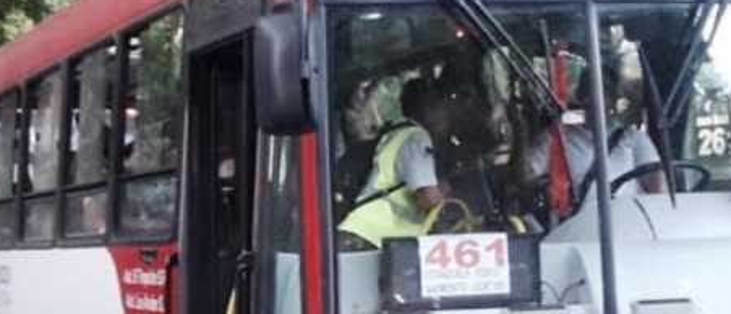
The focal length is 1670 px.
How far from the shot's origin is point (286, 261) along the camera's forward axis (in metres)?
5.89

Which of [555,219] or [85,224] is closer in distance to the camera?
[555,219]

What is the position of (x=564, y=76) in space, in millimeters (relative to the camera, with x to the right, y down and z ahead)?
(699, -281, 5868)

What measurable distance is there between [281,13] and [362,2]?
0.99 feet

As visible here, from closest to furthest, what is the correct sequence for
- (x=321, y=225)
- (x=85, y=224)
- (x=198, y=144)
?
(x=321, y=225) → (x=198, y=144) → (x=85, y=224)

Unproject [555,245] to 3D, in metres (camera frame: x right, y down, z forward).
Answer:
(0.66, 0.31, 5.82)

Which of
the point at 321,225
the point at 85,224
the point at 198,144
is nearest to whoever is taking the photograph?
the point at 321,225

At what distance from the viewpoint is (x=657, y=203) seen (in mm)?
5975

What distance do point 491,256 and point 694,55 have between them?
1121mm

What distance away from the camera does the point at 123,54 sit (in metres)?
8.22

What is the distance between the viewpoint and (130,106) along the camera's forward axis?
8011 millimetres

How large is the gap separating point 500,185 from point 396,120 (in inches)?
17.0

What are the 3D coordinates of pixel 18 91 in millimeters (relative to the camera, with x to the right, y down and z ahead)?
(-2186, -413, 10569)

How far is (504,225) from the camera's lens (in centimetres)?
585

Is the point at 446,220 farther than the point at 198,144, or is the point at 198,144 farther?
the point at 198,144

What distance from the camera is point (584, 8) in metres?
5.97

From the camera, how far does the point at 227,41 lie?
6646 millimetres

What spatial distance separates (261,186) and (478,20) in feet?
3.26

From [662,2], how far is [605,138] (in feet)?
2.02

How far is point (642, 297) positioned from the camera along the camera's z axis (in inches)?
230

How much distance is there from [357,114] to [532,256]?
31.1 inches

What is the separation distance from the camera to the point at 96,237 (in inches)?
332

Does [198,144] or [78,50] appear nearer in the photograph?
[198,144]
